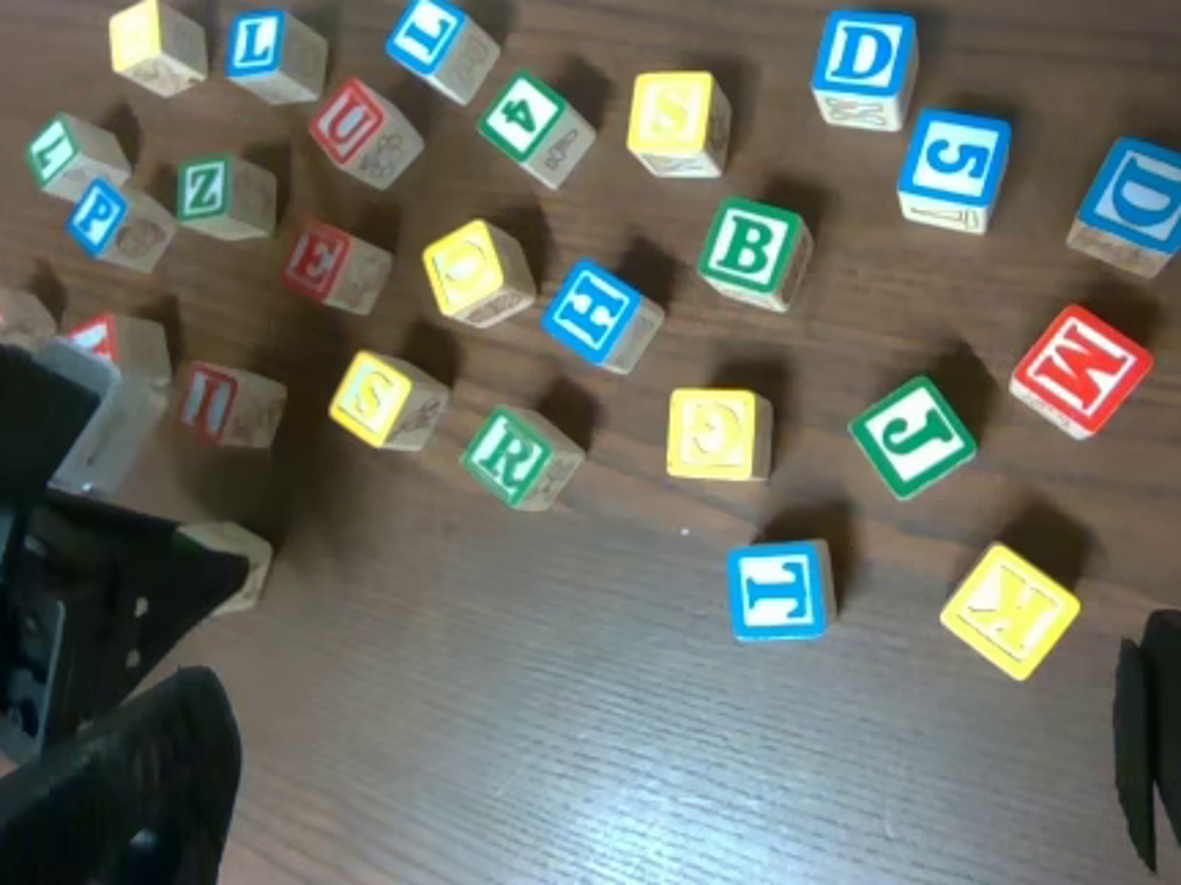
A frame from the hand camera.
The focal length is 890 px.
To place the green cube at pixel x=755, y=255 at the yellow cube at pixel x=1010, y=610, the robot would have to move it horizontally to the right in the image.
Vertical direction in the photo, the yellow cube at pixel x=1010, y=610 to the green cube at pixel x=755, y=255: up.
